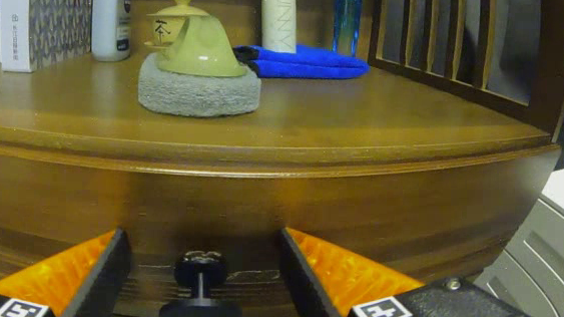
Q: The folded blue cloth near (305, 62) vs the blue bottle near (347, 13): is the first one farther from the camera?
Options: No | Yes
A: No
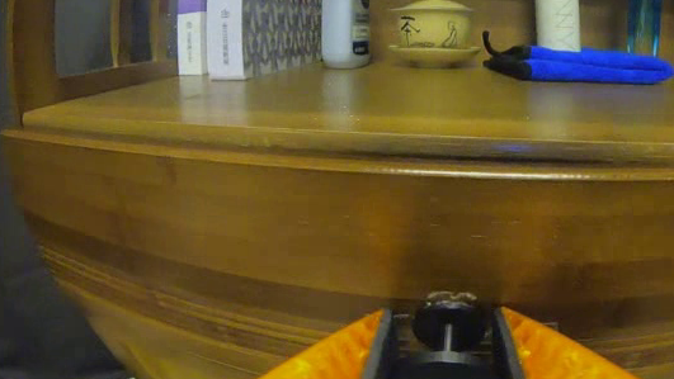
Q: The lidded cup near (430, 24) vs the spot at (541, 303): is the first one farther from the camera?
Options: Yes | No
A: Yes
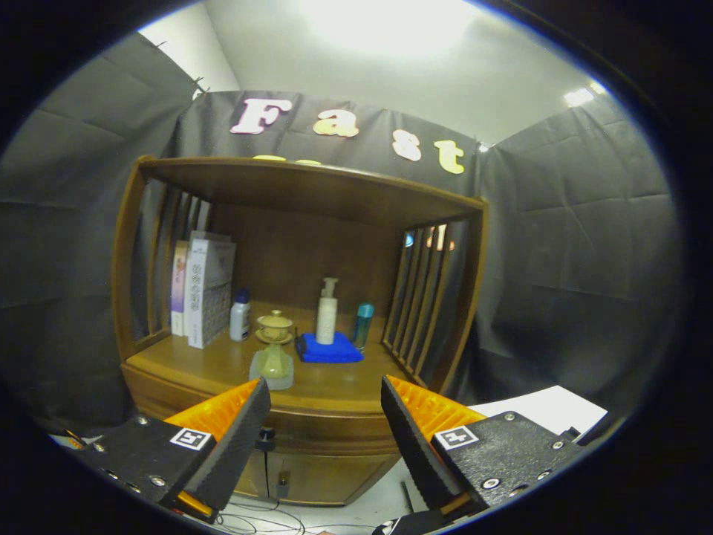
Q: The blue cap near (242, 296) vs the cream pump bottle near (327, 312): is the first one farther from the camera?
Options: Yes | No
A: No
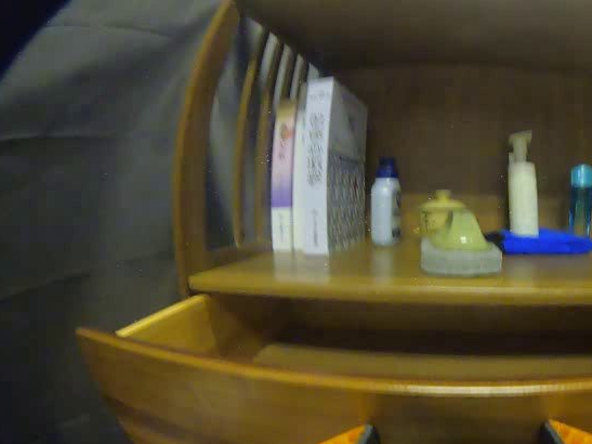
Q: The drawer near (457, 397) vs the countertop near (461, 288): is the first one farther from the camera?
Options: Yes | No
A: No
